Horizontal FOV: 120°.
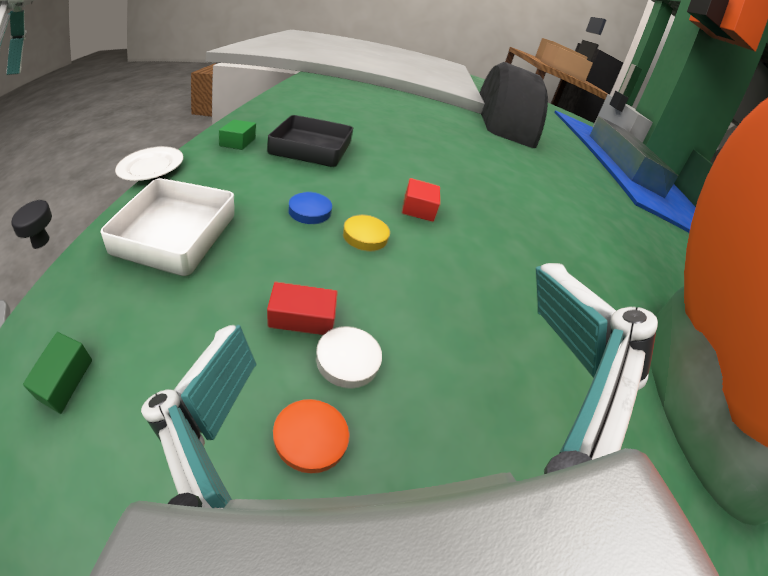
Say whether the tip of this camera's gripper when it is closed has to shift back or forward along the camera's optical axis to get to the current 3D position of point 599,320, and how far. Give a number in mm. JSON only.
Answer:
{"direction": "back", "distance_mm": 64}

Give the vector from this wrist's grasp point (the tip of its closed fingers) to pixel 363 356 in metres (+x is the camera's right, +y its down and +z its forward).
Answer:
(-0.020, 0.047, 0.155)

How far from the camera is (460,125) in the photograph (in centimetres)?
94.1

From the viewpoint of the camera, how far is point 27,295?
28.3cm

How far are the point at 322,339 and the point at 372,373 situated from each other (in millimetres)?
56

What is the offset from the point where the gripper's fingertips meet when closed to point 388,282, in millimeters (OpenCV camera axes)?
(3, -21, 255)

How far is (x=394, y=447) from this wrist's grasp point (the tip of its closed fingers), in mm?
165

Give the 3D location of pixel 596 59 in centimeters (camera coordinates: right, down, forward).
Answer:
(197.2, -212.1, 254.7)

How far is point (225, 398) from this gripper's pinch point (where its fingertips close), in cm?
8.3

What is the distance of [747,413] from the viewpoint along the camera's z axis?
246 millimetres

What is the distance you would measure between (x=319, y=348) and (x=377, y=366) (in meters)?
0.055

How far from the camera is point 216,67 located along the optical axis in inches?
68.06

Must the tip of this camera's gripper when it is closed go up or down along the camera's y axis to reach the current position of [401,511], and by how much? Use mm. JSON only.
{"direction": "down", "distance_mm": 18}

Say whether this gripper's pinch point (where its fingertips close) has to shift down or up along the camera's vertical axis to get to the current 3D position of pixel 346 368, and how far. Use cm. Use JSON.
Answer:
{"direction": "down", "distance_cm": 5.6}

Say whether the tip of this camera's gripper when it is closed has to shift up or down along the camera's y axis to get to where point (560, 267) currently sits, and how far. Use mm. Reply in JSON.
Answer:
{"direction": "up", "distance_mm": 24}

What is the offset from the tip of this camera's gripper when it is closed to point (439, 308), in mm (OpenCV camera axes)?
(61, 9, 243)

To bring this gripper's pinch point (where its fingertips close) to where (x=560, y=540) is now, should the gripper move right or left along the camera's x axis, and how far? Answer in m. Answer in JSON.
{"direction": "right", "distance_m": 0.021}

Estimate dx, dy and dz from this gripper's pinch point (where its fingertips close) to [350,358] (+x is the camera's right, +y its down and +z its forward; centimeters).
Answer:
(-3.2, 4.8, 15.1)

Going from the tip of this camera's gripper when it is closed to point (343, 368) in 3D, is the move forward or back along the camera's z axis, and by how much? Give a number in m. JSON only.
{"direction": "forward", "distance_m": 0.142}

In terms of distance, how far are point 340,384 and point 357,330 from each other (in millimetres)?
56
